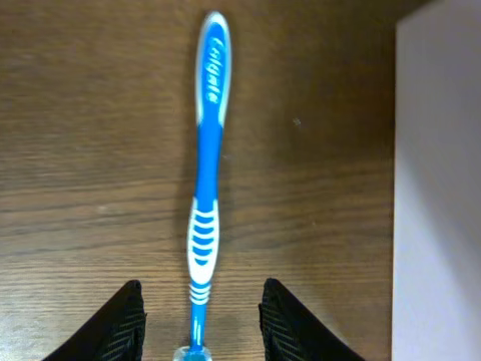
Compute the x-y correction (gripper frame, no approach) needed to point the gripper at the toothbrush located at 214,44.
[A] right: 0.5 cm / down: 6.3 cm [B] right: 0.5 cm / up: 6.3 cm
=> [B] right: 0.5 cm / up: 6.3 cm
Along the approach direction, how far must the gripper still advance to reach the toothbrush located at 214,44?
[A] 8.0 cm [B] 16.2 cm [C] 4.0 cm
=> [A] 8.0 cm
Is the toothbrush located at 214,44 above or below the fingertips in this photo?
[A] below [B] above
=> [B] above
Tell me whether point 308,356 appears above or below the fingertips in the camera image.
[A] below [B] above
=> [A] below
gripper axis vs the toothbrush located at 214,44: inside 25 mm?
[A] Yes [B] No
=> [B] No
